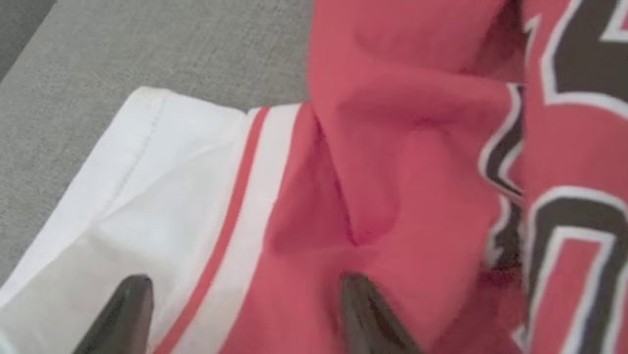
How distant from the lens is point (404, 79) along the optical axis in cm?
12.3

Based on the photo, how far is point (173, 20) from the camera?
7.77 inches

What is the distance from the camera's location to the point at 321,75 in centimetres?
12.9

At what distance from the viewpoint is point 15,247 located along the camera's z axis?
0.525 feet

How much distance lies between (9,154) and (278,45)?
0.375 feet

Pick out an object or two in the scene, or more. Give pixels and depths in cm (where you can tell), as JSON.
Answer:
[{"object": "white sleeve", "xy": [87, 208]}, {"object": "grey cushion", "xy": [194, 14], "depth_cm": 19.7}, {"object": "garment", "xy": [420, 199]}]

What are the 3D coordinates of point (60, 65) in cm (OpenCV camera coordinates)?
(-10.6, -4.8, 19.5)

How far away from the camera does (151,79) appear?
0.18 metres

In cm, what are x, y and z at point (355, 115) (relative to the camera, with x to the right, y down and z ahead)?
(0.9, -1.4, 12.0)

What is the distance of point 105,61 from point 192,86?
0.142ft

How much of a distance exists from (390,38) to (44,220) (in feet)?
0.43

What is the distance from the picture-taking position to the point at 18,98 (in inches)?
7.49

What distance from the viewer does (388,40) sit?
134 mm

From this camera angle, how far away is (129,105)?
176 millimetres

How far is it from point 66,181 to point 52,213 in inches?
0.54
